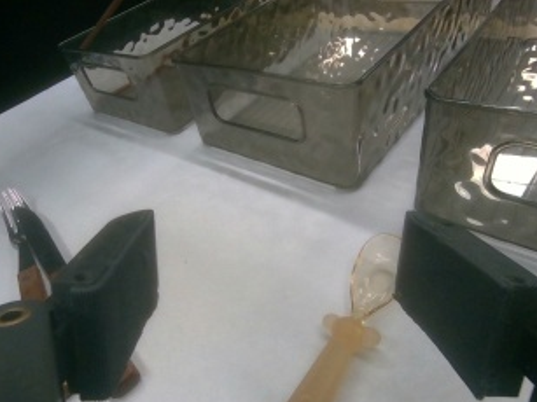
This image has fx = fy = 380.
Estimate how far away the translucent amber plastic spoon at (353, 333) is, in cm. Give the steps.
True size ≈ 2.6 cm
Edges: (323, 320), (374, 343)
Size in the image = √((374 − 323)² + (343 − 320)²) = 56 px
Distance = focal length × true size ÷ size in the image = 380 × 2.6 ÷ 56 = 17.6 cm
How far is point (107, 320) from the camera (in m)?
0.07
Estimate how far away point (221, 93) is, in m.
0.27
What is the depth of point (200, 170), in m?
0.31
